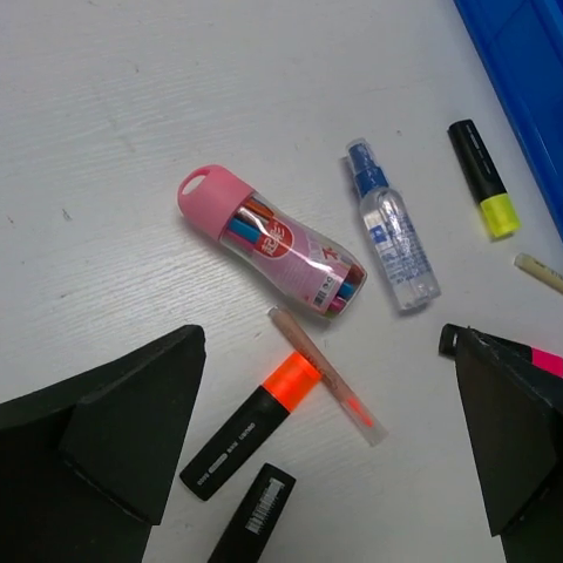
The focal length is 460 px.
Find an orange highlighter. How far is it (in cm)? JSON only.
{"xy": [253, 424], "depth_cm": 28.9}
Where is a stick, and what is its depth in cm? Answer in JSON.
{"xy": [331, 375], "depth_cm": 31.6}
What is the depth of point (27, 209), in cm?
29.0
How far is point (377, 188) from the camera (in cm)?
34.0
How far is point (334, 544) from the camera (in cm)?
30.3
